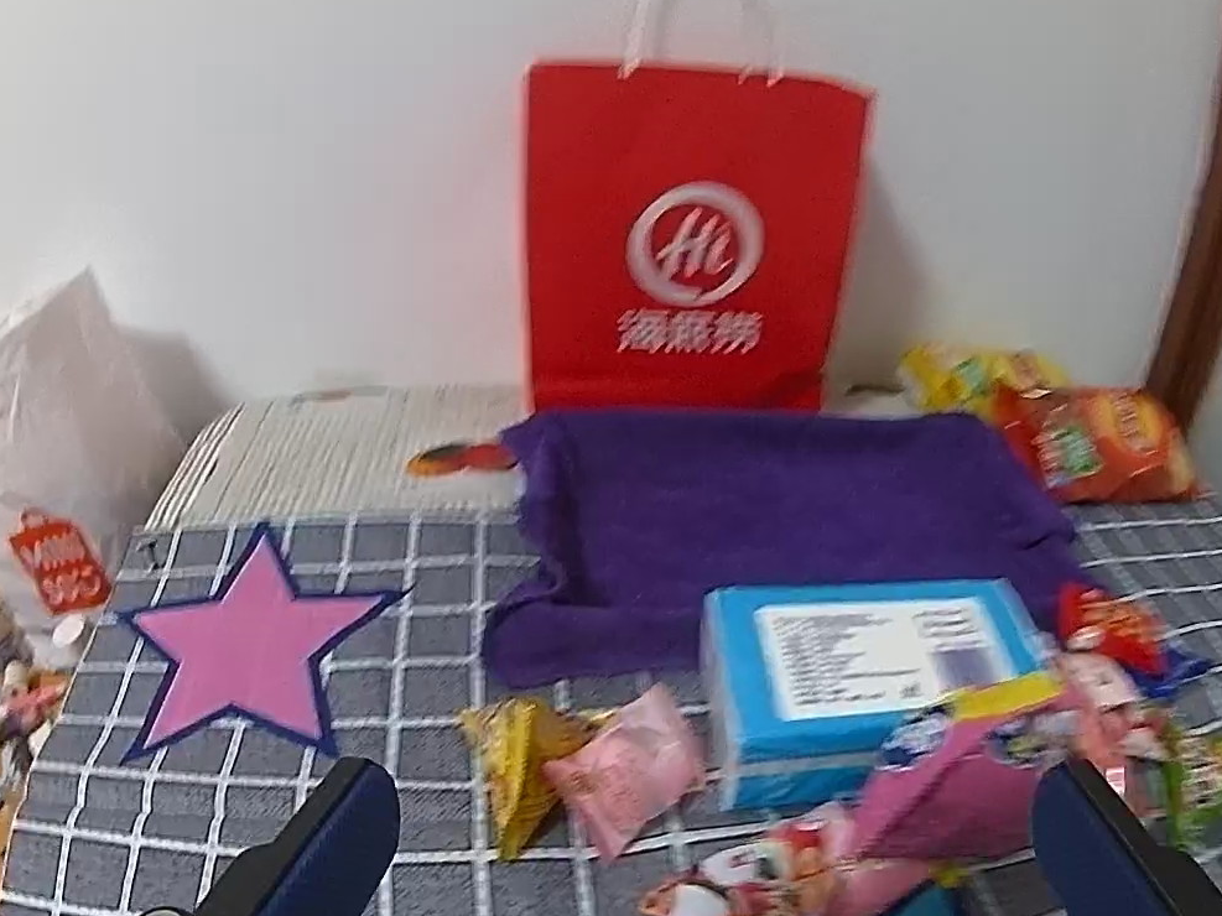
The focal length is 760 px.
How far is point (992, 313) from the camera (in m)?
0.694
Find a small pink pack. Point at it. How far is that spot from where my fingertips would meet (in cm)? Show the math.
Where the fingertips would meet: pixel (714, 746), depth ≈ 13.1 cm
Small pink pack: pixel (632, 764), depth ≈ 30.8 cm
Forward = object depth - fingertip depth = 30.8 - 13.1 = 17.7 cm
Right of the fingertips ≈ -3.5 cm
Down from the fingertips ≈ 5.5 cm
Distance = √(forward² + right² + down²) = √(17.7² + (-3.5)² + 5.5²) = 18.9 cm
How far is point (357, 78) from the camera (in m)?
0.443
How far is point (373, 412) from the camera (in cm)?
56.9
